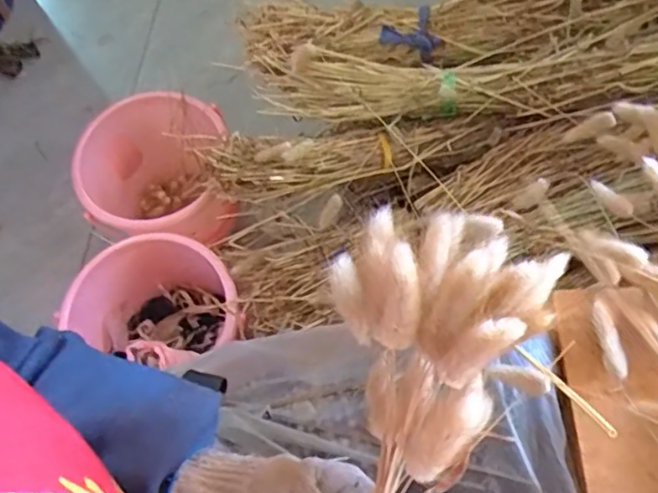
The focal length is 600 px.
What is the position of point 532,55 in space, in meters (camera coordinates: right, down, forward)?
(0.243, -0.228, 0.723)

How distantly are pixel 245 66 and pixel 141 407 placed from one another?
600 mm

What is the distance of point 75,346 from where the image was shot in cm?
38.5

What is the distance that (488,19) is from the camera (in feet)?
2.45

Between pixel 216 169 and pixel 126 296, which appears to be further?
pixel 126 296

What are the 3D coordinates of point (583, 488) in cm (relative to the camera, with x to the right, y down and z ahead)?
(16.9, 16.1, 40.1)

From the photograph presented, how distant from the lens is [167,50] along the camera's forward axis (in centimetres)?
117.6

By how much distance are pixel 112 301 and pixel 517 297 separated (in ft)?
2.37

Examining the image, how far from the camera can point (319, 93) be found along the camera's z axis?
0.78m

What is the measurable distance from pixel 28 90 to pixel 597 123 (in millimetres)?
1016

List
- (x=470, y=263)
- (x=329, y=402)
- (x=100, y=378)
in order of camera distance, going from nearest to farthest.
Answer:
(x=470, y=263) → (x=100, y=378) → (x=329, y=402)

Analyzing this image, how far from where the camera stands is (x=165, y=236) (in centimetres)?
80.1

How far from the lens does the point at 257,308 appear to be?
2.468 ft

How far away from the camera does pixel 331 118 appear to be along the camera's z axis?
0.76 meters

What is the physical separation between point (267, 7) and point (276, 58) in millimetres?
99

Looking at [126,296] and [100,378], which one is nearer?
[100,378]

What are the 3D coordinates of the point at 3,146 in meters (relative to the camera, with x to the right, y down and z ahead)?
(-0.609, -0.188, 1.132)

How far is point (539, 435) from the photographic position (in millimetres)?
408

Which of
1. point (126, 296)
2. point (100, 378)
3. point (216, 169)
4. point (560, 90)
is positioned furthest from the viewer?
point (126, 296)

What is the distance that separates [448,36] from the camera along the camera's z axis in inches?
30.68

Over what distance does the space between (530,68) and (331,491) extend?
0.56 m

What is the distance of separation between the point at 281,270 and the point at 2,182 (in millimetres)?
625
